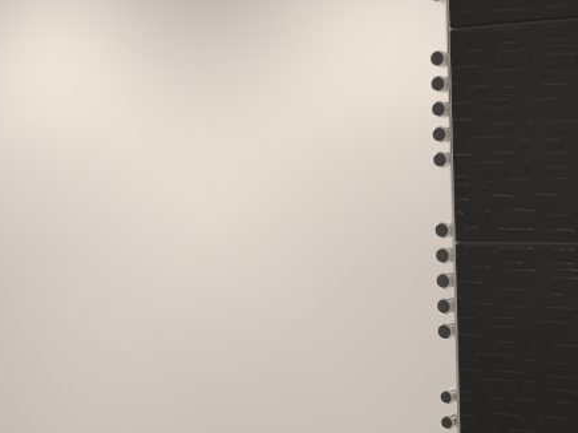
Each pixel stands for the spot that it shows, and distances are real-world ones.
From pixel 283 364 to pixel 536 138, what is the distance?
5.62 feet

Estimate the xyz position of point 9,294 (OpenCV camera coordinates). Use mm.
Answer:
(-828, 229, 3560)

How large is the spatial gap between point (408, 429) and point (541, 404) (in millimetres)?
1450

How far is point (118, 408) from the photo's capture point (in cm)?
337

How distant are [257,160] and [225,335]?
1.57ft

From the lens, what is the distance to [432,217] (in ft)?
9.33

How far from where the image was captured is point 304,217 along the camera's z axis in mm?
3027

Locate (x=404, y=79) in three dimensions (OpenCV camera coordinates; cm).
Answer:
(28, -34, 286)

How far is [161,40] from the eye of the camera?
3234 mm

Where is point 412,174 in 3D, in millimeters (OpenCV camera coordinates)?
(302, -103, 2867)

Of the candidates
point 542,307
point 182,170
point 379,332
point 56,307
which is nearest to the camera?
point 542,307

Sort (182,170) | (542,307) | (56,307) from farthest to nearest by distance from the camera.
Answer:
1. (56,307)
2. (182,170)
3. (542,307)

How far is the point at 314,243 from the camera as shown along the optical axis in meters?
3.02

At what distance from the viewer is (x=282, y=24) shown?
9.96 ft

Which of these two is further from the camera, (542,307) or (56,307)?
(56,307)

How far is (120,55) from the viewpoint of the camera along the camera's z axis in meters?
3.31

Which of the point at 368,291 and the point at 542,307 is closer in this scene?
the point at 542,307

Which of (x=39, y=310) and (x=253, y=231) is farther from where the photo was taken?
(x=39, y=310)

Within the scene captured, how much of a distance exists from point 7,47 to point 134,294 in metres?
0.85

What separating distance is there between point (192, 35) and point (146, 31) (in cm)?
15

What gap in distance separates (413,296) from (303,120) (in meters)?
0.54

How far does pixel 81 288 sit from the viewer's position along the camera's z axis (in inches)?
135

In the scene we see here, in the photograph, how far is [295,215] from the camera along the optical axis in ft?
9.98
